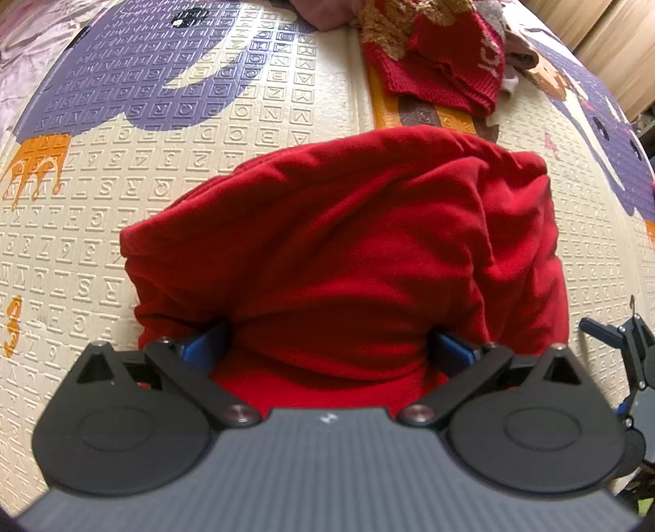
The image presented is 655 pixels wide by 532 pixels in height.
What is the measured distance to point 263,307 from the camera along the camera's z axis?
0.120 metres

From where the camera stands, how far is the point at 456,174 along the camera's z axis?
0.371 ft

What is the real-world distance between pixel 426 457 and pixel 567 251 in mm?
301

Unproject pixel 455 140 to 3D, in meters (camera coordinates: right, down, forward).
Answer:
(0.055, -0.049, 0.117)

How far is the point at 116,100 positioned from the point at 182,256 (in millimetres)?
221

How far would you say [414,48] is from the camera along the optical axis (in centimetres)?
26.4

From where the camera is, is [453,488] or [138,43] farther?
[138,43]

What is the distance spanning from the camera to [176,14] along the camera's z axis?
259 mm

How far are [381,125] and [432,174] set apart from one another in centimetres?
15.5

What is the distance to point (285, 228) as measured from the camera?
114 millimetres

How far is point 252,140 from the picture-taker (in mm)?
216

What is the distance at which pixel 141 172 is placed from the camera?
19.0cm

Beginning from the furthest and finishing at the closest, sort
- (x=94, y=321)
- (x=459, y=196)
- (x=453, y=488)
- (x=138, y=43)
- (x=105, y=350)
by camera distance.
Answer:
(x=138, y=43), (x=94, y=321), (x=459, y=196), (x=105, y=350), (x=453, y=488)

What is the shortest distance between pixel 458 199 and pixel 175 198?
0.579 ft

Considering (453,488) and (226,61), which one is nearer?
(453,488)

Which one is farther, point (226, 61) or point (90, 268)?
point (226, 61)

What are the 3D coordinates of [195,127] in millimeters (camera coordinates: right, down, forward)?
(-105, -100, 210)

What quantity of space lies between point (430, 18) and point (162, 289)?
0.358m

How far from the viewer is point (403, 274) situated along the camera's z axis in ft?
0.383

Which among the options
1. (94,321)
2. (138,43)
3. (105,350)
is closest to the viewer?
(105,350)

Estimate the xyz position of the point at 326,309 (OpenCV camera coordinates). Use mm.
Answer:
(-1, 22, 119)

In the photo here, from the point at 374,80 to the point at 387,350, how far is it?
26.1cm

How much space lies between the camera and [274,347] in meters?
0.125
